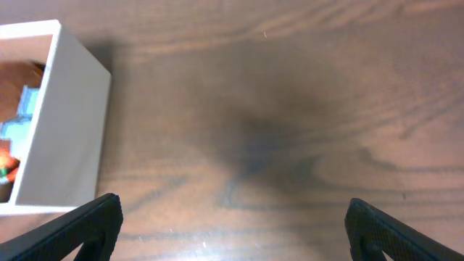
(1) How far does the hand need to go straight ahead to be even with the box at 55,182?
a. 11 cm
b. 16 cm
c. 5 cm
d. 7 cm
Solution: a.
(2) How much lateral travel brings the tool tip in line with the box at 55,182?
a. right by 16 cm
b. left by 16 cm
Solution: b.
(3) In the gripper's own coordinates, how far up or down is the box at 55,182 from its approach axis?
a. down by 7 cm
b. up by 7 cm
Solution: a.
